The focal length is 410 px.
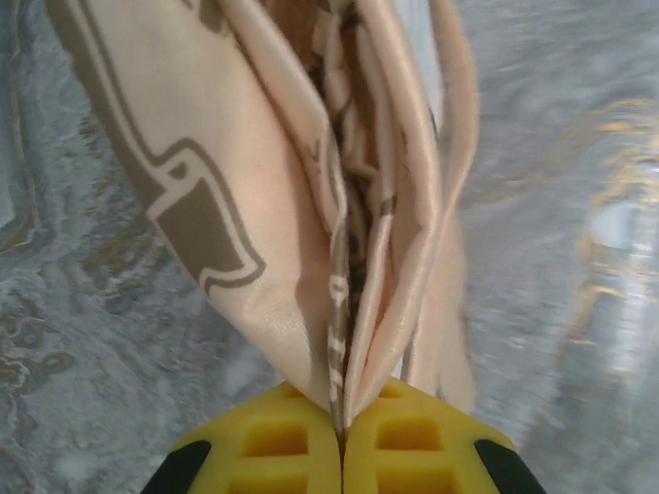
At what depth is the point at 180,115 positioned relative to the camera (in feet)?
0.196

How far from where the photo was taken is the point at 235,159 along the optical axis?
62 millimetres

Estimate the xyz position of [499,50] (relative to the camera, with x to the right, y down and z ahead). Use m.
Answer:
(0.071, -0.084, 0.171)

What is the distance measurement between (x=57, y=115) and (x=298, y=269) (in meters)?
0.192

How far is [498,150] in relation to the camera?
17.4 centimetres

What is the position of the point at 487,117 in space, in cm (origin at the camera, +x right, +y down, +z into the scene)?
(6.6, -5.6, 17.4)

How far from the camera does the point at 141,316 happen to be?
19.9 centimetres

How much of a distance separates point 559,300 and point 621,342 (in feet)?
0.108

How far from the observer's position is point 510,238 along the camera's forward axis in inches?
6.98

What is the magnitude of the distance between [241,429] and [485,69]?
0.170 meters

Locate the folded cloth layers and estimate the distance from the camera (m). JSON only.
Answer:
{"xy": [309, 206], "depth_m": 0.071}

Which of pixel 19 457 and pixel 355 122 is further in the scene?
pixel 19 457

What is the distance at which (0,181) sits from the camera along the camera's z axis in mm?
200

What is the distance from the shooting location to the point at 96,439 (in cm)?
20.8

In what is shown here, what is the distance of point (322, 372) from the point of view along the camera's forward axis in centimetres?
6.9

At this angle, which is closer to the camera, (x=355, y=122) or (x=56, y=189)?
(x=355, y=122)

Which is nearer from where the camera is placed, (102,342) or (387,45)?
(387,45)
